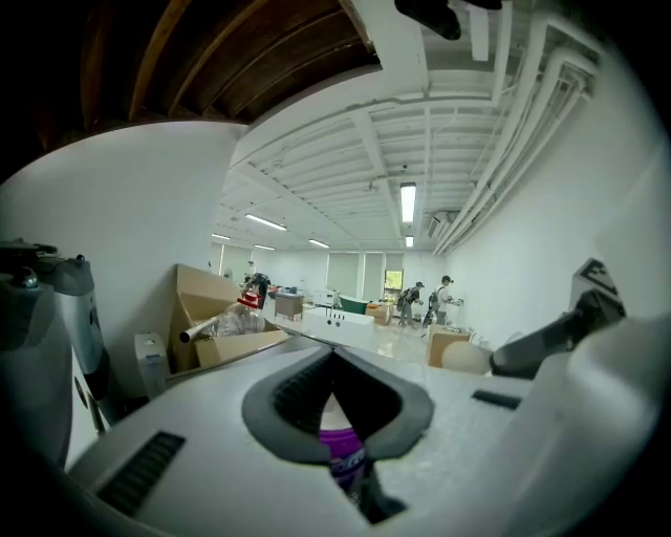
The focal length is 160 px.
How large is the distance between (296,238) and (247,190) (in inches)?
86.14

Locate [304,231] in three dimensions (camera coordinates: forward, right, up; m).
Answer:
(4.349, -0.802, 1.052)

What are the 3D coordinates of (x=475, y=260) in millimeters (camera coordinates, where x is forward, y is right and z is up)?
(2462, 2769, 153)

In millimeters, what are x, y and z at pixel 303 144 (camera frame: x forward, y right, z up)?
(1493, -331, 1399)

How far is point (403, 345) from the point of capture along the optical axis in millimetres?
3093

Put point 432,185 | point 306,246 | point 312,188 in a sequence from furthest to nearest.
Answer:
point 306,246
point 312,188
point 432,185

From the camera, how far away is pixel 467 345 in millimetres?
136

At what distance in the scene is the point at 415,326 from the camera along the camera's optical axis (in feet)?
14.024

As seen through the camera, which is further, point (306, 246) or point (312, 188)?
point (306, 246)

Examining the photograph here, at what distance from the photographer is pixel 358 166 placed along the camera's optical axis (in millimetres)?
1837

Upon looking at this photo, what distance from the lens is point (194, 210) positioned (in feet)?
3.080

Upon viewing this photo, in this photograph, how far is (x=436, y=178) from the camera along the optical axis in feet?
5.855

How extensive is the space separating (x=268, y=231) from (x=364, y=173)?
10.482 feet

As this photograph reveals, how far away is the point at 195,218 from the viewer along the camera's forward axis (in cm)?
95.9

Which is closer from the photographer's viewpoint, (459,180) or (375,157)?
(375,157)

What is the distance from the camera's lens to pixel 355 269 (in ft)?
16.172

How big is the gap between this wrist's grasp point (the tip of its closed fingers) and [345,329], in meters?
3.104

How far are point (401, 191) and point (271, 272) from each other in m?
4.678

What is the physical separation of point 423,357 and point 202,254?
11.856ft

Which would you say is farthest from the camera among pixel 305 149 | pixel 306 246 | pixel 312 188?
pixel 306 246

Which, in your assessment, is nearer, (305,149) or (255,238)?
(305,149)

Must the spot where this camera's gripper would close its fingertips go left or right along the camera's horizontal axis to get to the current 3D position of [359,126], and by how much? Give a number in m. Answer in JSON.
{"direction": "right", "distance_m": 0.210}

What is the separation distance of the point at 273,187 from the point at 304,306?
344.1 cm

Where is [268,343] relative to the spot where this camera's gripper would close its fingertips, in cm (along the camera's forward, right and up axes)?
(61.9, -33.4, -32.9)

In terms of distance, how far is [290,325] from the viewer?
388.4 cm

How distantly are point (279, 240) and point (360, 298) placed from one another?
3.078 metres

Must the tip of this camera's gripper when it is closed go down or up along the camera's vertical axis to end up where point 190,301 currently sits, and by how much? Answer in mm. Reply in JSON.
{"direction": "down", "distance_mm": 167}
